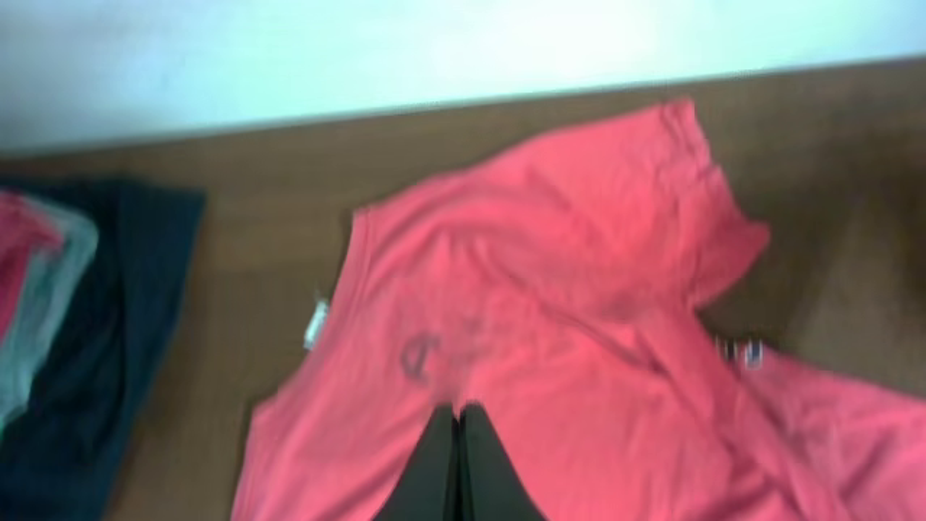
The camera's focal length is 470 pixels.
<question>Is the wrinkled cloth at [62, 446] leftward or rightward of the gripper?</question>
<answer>Pretty sure it's left.</answer>
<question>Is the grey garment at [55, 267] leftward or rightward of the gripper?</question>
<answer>Pretty sure it's left.</answer>
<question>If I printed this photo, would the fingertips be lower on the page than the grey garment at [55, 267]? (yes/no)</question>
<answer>Yes.</answer>
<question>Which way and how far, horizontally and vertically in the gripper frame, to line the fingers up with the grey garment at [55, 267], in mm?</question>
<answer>It's 289mm to the left and 76mm down in the gripper's frame.</answer>
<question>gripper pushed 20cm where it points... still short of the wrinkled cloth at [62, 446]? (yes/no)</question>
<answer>No</answer>
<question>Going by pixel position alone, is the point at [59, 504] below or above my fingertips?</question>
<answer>In the picture, the point at [59, 504] is below the fingertips.</answer>
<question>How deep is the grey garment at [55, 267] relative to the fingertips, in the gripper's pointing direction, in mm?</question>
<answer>221mm ahead.</answer>
